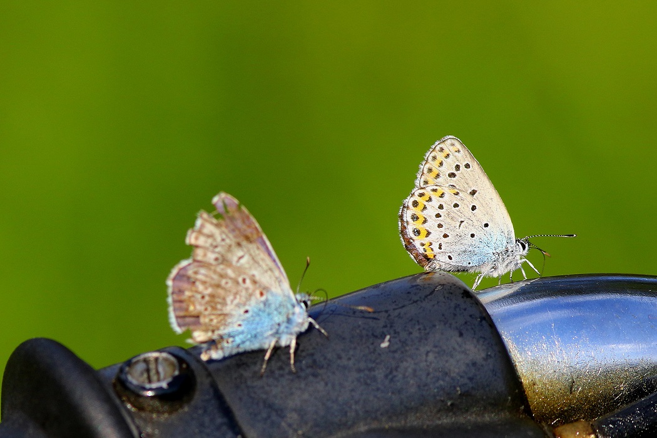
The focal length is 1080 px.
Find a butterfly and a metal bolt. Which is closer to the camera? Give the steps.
Butterfly: at (234, 288), depth ≈ 14.2 cm
Metal bolt: at (154, 381), depth ≈ 11.0 cm
Depths: 11.0 < 14.2
Closer to the camera: metal bolt
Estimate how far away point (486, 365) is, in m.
0.124
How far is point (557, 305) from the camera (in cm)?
13.4
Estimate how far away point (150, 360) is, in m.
0.113
